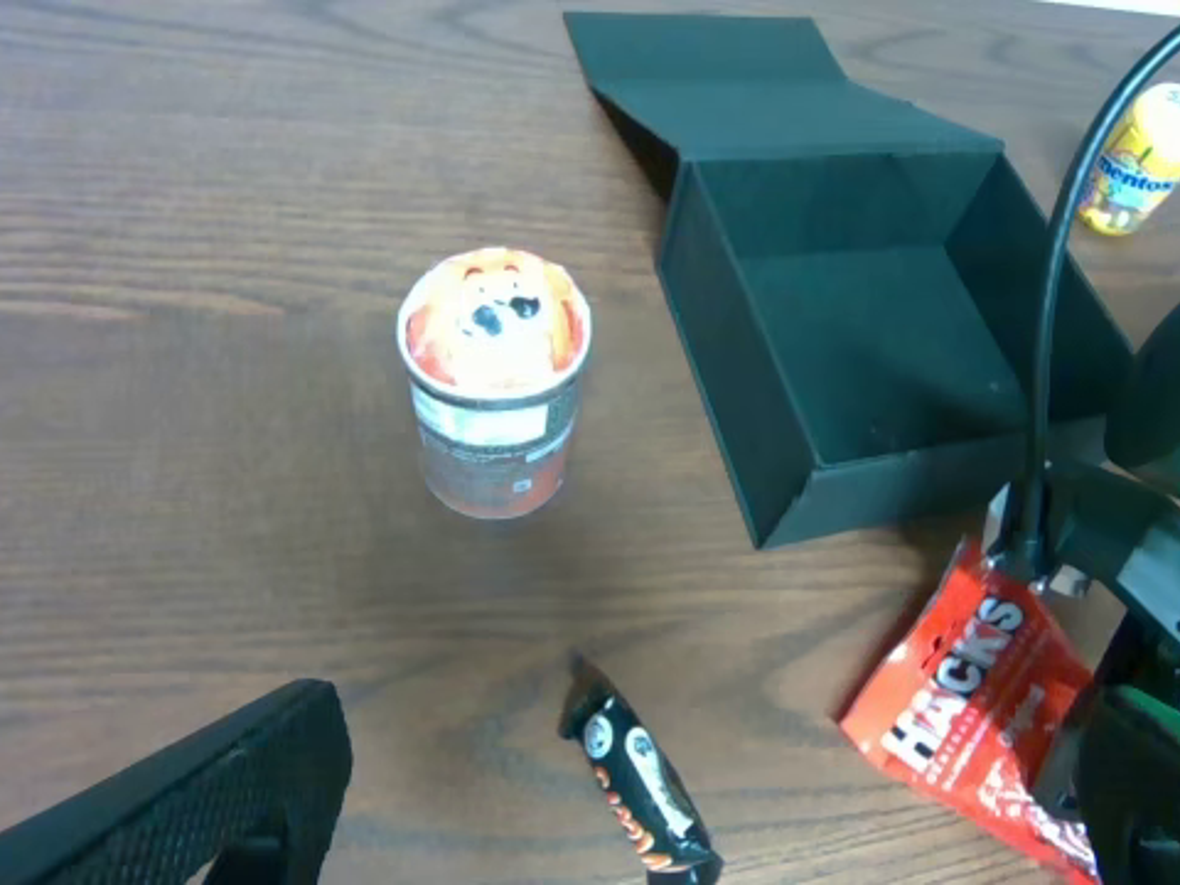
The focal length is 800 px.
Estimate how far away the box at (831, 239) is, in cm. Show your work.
True size: about 21.0 cm
Edges: (670, 297), (1013, 174)
Size in pixels = sqrt((1013 - 670)^2 + (297 - 174)^2) = 364 px
Depth = focal length * true size / size in pixels = 800 * 21.0 / 364 = 46.2 cm
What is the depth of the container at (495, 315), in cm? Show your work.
True size: about 6.1 cm
Edges: (406, 367), (575, 398)
Size in pixels = sqrt((575 - 406)^2 + (398 - 367)^2) = 172 px
Depth = focal length * true size / size in pixels = 800 * 6.1 / 172 = 28.4 cm
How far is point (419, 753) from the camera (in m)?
0.30
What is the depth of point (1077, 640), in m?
0.40
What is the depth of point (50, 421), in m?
0.34
